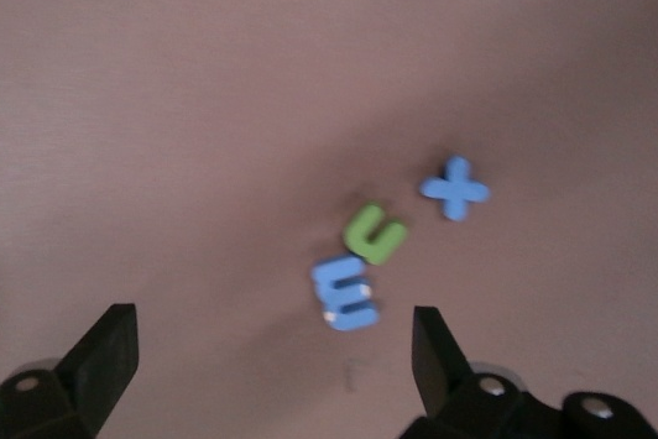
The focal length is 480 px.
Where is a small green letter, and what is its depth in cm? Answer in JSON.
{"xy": [376, 234], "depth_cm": 23.2}
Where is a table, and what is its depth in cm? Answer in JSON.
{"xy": [151, 36], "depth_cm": 21.5}
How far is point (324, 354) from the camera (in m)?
0.24
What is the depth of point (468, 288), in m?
0.24
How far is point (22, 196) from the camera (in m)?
0.23
